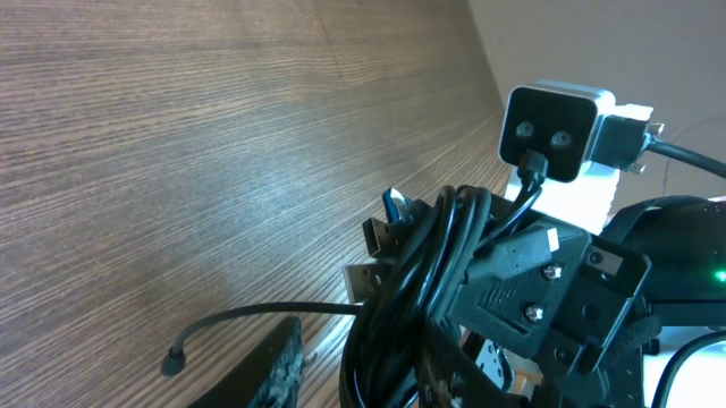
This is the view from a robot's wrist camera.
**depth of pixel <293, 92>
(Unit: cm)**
about 33.1 centimetres

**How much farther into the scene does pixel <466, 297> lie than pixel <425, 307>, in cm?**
about 5.1 centimetres

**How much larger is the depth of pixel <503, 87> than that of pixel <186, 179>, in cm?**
about 50.0 centimetres

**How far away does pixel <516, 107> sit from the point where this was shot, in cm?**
about 17.7 centimetres

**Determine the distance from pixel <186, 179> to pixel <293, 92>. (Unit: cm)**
about 13.3 centimetres

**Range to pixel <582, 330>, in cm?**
about 16.5 centimetres

